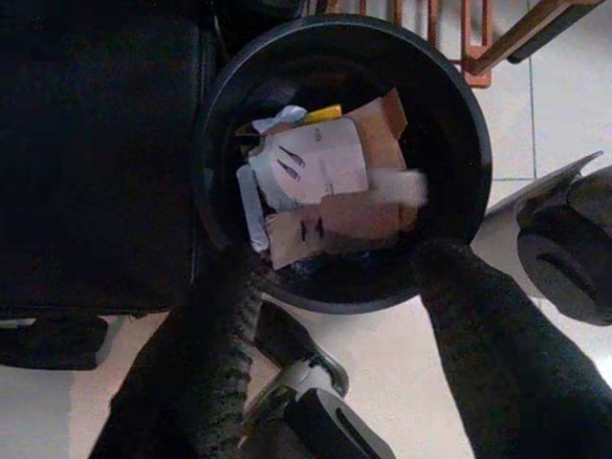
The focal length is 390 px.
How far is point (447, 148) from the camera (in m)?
0.39
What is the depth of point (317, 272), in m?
0.42
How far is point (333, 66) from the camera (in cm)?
39.4
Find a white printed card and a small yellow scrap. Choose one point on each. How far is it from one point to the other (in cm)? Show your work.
White printed card: pixel (320, 158), depth: about 41.0 cm
Small yellow scrap: pixel (320, 114), depth: about 45.5 cm
Offset in the image plane: about 5.9 cm
Depth offset = 45.5 - 41.0 = 4.5 cm
Total distance = sqrt(offset in the image plane^2 + depth offset^2) = sqrt(5.9^2 + 4.5^2) = 7.4 cm
